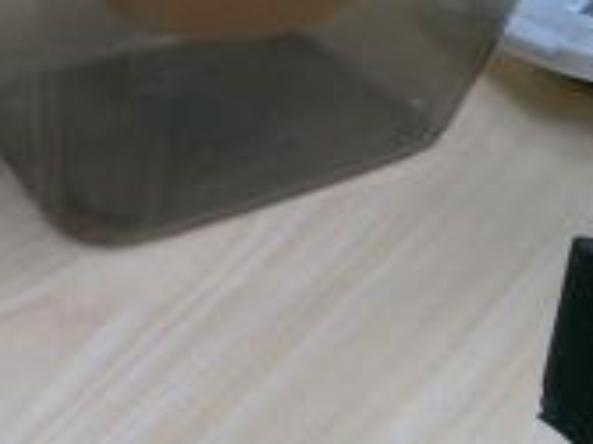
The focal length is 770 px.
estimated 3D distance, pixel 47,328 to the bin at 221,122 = 88 mm
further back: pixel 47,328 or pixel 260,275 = pixel 260,275
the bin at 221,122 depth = 255 mm
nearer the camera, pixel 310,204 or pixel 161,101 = pixel 161,101
